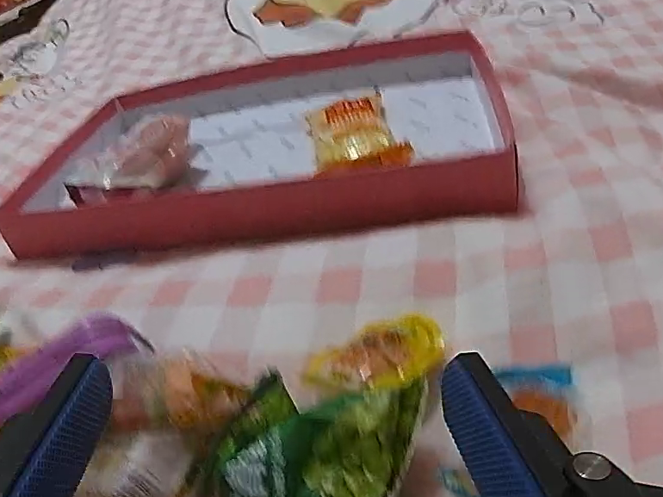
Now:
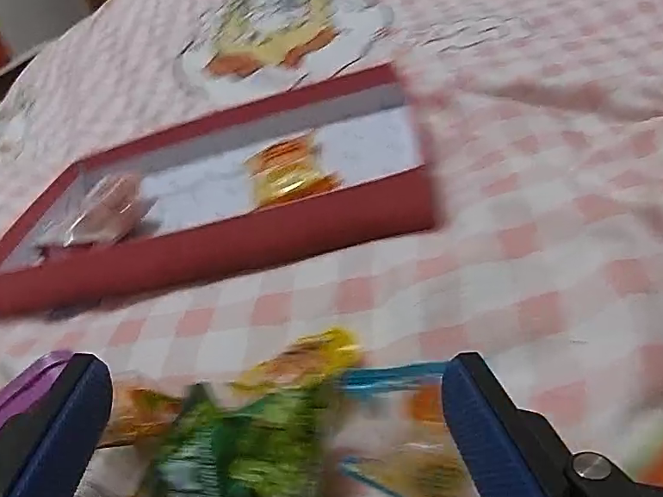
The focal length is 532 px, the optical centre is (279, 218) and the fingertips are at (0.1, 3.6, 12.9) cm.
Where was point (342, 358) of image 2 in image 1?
[430, 355]
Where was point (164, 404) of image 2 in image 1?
[225, 392]
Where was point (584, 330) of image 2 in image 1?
out of view
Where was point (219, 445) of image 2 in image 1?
[291, 448]
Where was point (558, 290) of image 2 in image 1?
[650, 302]
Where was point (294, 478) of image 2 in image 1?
[378, 489]
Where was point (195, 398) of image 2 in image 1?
[264, 389]
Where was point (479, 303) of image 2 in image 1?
[569, 305]
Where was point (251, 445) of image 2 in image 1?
[329, 450]
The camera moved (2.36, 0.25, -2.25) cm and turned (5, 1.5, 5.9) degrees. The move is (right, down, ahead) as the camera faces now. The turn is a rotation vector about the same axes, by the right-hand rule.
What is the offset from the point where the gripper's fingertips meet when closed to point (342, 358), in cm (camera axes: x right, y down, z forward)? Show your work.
In image 1: (430, 355)
Lens distortion: small
Without the rotation = (430, 355) rotated by (-5, -1.5, -5.9) degrees = (435, 388)
Disparity in x = 435 − 342 = 93 px
Pixels from centre = 435 − 279 = 156 px
Depth = (focal length × move right − pixels from centre × move ahead) / disparity = (532 × 2.36 − 156 × (-2.25)) / 93 = (1255.52 − (-351)) / 93 = 1606.52 / 93 = 17.3 cm
Right of the camera ≈ 2.1 cm
Down from the camera ≈ 4.7 cm
From the fingertips = (right, down, depth) − fingertips = (2.1, 4.7, 17.3) − (0.1, 3.6, 12.9) = (2.0, 1.1, 4.4) cm
Is that point where the fingertips would close? no
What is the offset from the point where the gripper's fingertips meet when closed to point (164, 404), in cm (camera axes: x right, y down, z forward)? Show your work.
In image 1: (225, 392)
Lens distortion: too large to triangulate
Estimated depth ≈ 15.6 cm
Right of the camera ≈ -3.6 cm
Down from the camera ≈ 5.8 cm
From the fingertips = (right, down, depth) − fingertips = (-3.6, 5.8, 15.6) − (0.1, 3.6, 12.9) = (-3.7, 2.2, 2.7) cm
Is that point where the fingertips would close? no
